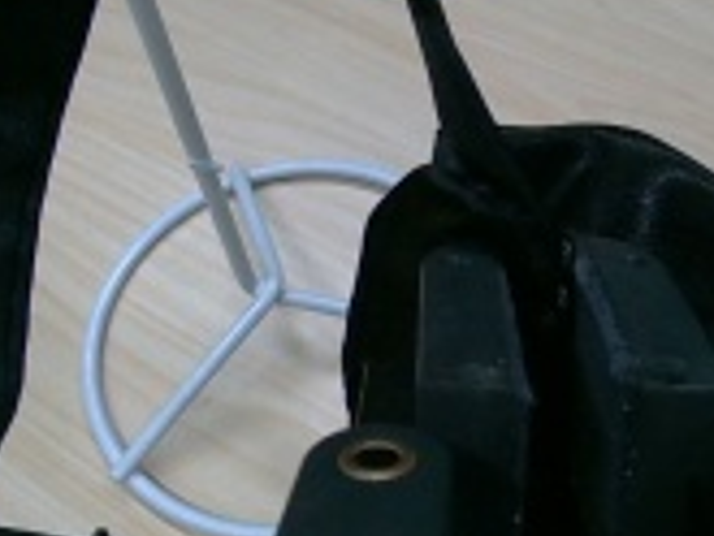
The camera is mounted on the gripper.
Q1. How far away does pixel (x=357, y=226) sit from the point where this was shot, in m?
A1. 0.330 m

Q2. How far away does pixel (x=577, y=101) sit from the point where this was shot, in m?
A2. 0.349 m

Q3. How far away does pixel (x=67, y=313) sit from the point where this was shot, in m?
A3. 0.324 m

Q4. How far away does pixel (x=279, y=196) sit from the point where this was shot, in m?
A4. 0.340 m

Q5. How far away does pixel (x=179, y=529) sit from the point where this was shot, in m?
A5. 0.280 m

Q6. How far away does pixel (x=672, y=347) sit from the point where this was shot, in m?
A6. 0.078 m

